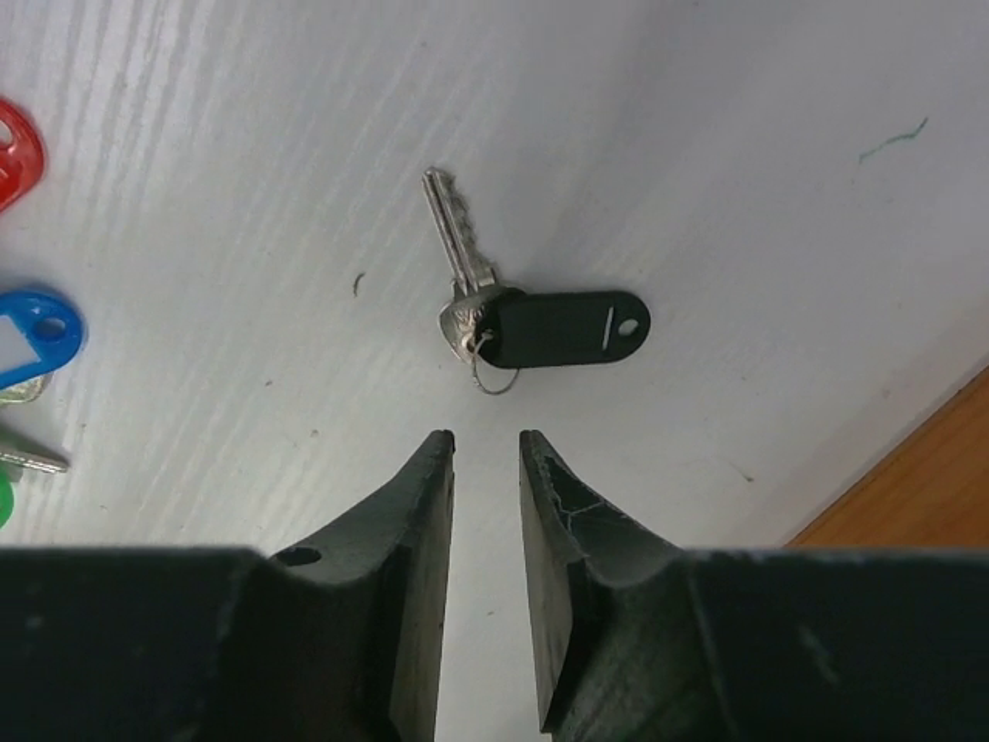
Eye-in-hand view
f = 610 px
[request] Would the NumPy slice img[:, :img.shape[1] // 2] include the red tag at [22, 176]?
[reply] yes
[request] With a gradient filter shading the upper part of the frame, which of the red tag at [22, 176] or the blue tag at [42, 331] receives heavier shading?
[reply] the red tag
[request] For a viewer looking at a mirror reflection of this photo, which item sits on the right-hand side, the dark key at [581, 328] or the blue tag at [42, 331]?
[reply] the blue tag
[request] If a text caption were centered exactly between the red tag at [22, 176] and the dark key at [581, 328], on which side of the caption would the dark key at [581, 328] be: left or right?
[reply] right
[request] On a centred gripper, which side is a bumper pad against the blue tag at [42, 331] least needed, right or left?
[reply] right
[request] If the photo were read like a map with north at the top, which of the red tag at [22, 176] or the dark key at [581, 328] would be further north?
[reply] the red tag
